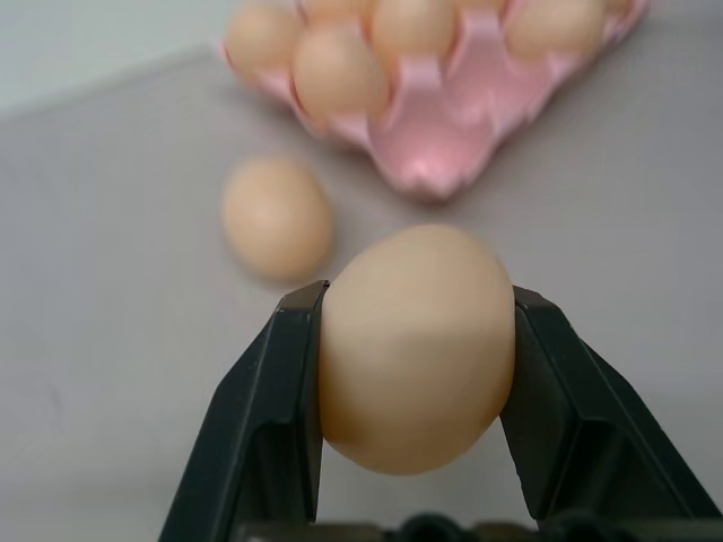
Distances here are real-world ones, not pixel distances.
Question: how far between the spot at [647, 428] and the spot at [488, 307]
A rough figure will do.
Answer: Approx. 3 cm.

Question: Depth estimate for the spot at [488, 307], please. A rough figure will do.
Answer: Approx. 8 cm.

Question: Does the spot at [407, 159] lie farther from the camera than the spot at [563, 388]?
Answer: Yes.

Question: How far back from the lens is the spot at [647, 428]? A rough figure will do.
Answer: Approx. 6 cm.

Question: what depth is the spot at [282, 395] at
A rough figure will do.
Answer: Approx. 6 cm.

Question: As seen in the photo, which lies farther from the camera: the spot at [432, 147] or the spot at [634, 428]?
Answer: The spot at [432, 147].

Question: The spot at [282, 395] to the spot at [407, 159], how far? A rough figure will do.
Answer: Approx. 15 cm.

